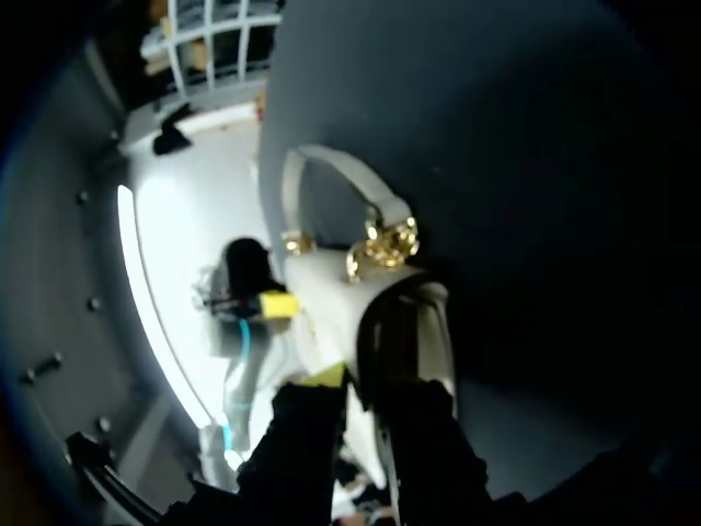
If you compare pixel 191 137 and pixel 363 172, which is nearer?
pixel 363 172

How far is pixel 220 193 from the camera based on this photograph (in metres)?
2.24

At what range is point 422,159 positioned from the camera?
8.2 centimetres

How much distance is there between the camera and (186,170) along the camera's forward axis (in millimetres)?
1989

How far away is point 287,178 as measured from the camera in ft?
0.73

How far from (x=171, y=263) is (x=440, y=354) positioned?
111.89 inches

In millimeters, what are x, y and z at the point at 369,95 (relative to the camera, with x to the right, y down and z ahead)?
(4, -87, 91)

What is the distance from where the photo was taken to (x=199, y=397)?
2066 millimetres

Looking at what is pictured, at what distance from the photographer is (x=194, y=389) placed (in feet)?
6.71

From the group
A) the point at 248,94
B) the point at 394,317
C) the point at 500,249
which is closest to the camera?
the point at 500,249

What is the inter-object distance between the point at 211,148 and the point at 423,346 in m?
3.15

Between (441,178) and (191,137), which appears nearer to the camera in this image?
(441,178)

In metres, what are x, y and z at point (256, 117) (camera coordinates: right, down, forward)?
(-1.395, -2.074, 2.397)

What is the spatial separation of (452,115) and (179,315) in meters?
2.89

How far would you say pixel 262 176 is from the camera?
22.79 inches

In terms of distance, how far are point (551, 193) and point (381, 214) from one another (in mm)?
71

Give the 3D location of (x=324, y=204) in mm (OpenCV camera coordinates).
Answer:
(-31, -59, 194)

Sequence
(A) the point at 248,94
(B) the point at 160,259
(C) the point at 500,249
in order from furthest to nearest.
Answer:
(A) the point at 248,94 > (B) the point at 160,259 > (C) the point at 500,249

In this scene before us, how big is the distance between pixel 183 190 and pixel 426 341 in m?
2.97

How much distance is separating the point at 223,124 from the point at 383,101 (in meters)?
3.28

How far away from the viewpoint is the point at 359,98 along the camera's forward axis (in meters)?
0.10

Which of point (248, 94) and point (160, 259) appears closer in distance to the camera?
point (160, 259)

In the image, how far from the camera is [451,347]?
0.10 m
